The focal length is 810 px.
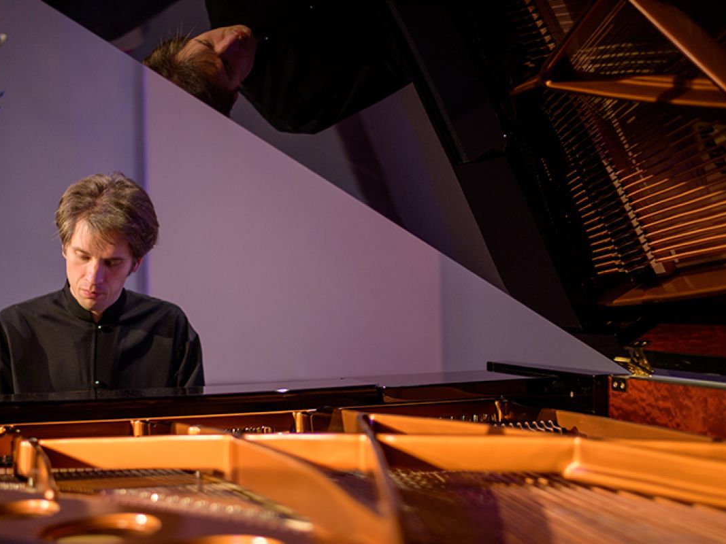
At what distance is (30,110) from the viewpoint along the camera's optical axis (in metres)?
3.80

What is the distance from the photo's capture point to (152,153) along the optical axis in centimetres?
413

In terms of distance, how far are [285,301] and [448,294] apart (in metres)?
0.90

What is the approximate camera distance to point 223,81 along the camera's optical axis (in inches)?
86.9

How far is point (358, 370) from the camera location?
439 cm

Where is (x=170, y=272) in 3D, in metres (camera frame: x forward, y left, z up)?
(4.15, 0.99, 0.00)

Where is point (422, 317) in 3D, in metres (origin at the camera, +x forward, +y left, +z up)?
(4.51, -0.33, -0.25)

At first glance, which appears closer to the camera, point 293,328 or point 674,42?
point 674,42

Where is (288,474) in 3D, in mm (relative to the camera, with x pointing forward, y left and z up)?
(1114, 103, -279)

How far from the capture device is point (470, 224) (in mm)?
2159

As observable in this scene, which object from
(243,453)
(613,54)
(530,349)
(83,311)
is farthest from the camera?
(530,349)

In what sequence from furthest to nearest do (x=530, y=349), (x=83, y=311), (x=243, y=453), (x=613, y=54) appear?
1. (x=530, y=349)
2. (x=83, y=311)
3. (x=613, y=54)
4. (x=243, y=453)

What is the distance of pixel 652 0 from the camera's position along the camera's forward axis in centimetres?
149

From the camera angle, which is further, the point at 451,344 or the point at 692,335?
the point at 451,344

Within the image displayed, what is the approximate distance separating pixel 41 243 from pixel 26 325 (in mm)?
1128

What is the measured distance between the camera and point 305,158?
2.35m

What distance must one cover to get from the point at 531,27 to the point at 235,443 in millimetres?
1177

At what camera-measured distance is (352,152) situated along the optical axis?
2.27m

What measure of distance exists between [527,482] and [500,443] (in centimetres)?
10

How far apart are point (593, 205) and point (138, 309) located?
5.80ft

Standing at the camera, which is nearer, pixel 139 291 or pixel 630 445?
pixel 630 445

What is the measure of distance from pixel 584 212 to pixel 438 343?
2.57 m

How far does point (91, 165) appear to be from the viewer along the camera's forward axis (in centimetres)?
397
